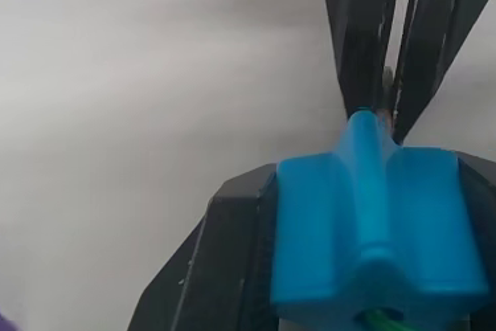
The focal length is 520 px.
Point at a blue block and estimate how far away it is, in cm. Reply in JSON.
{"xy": [373, 216], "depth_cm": 6.8}
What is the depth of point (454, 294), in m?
0.070
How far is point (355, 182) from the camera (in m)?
0.073
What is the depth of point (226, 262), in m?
0.065
